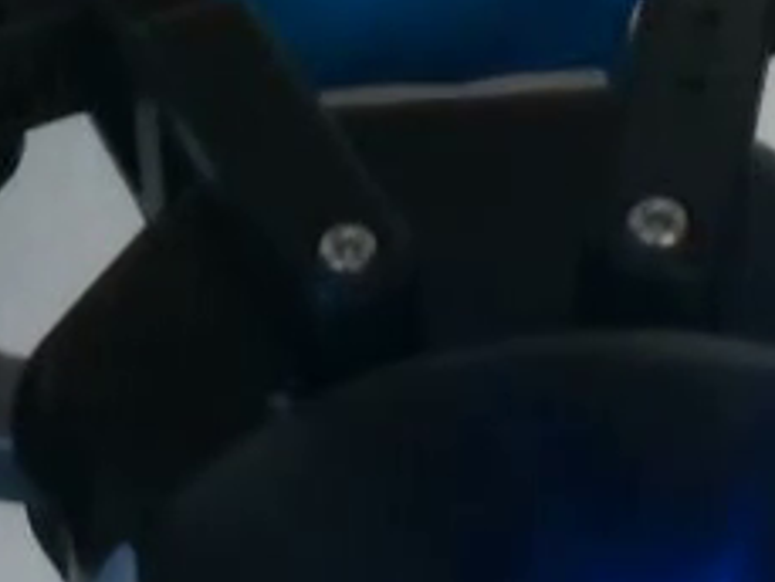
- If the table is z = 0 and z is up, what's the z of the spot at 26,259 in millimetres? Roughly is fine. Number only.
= 0
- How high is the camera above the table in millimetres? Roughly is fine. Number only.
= 412
